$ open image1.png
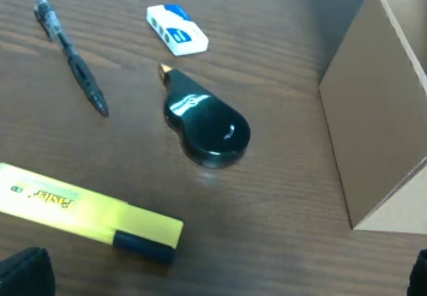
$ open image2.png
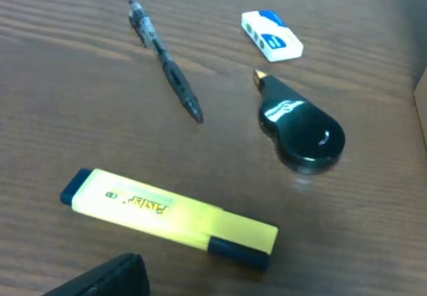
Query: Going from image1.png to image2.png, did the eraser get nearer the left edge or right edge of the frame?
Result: Right edge
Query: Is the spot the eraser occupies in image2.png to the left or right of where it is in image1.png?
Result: Right
